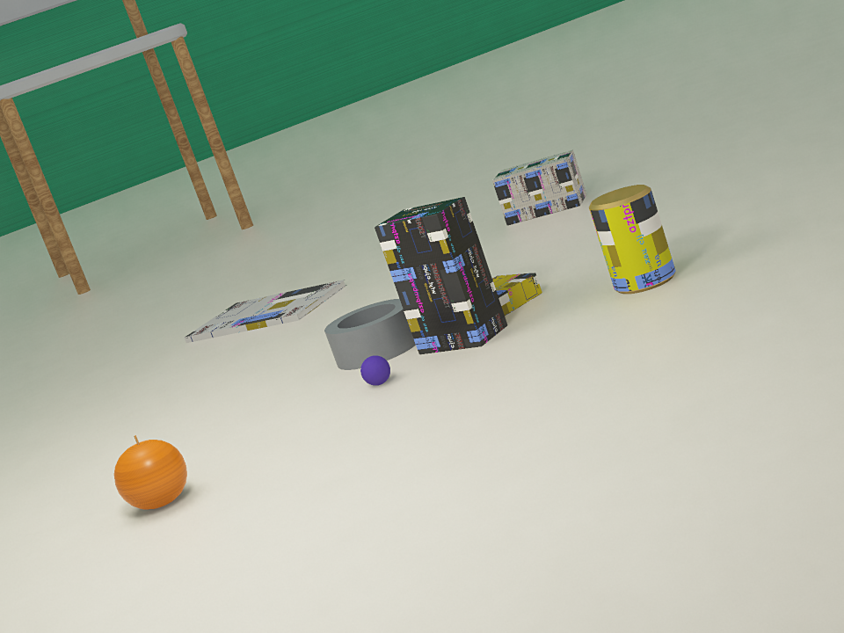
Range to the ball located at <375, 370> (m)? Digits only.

1.61

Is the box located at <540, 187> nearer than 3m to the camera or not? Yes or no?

yes

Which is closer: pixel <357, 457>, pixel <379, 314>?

pixel <357, 457>

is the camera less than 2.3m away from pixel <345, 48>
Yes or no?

no

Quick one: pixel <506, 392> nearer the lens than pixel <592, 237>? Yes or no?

yes

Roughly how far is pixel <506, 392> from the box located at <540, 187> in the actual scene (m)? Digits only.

0.80

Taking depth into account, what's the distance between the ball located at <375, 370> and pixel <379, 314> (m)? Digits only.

0.20

